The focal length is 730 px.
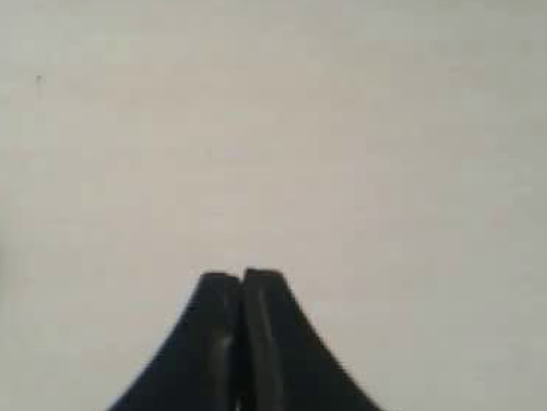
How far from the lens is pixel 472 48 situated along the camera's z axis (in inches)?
21.63

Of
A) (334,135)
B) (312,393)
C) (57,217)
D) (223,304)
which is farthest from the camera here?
(334,135)

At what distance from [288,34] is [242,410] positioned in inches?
19.02

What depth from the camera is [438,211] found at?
405 millimetres

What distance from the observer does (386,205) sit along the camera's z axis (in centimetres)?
40.6

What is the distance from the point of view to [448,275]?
1.209 ft

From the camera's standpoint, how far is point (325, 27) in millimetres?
567

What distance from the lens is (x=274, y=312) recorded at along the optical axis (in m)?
0.102

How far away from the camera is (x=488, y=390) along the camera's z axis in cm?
31.9

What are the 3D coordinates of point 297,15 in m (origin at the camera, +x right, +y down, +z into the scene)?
(0.019, -0.153, 0.580)

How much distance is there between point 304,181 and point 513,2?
12.34 inches

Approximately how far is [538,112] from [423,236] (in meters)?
0.158

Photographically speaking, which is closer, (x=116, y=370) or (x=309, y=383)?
(x=309, y=383)

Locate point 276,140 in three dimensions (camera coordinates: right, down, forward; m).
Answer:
(0.002, -0.040, 0.447)

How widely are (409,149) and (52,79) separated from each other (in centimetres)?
24.2

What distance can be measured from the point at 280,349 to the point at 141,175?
0.333 metres

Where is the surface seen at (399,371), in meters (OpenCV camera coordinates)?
(0.053, 0.070, 0.323)

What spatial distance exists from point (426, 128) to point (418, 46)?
0.109 meters

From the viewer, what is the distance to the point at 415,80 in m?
0.510

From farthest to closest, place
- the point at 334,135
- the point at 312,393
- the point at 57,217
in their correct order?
the point at 334,135 → the point at 57,217 → the point at 312,393

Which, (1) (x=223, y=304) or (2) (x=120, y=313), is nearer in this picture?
(1) (x=223, y=304)

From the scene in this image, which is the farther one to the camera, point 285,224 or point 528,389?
point 285,224

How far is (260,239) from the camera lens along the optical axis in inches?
14.94
